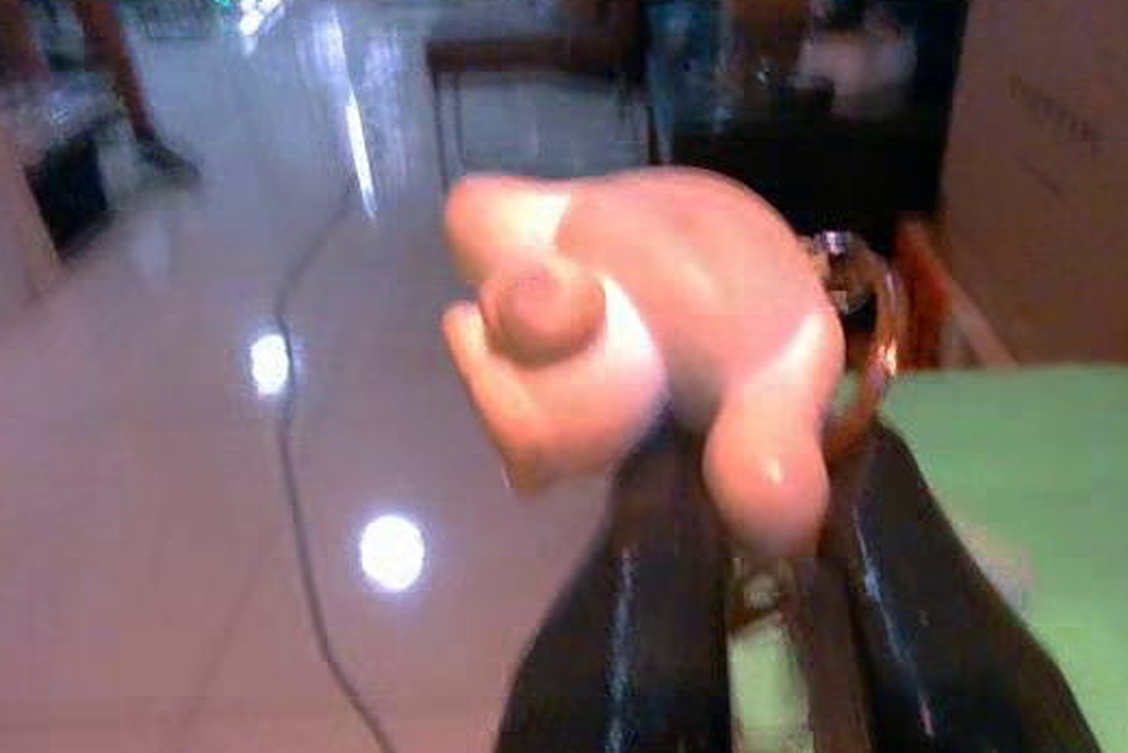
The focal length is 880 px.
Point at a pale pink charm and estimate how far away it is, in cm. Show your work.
Pixel: (654, 291)
Edge pixels: (458, 365), (840, 365)
Size in pixels = 840 − 458 = 382 px
True size ≈ 4.1 cm
Distance = focal length × true size ÷ size in pixels = 880 × 4.1 ÷ 382 = 9.4 cm
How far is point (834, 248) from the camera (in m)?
0.107
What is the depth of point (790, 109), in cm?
87.2
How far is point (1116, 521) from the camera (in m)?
0.400
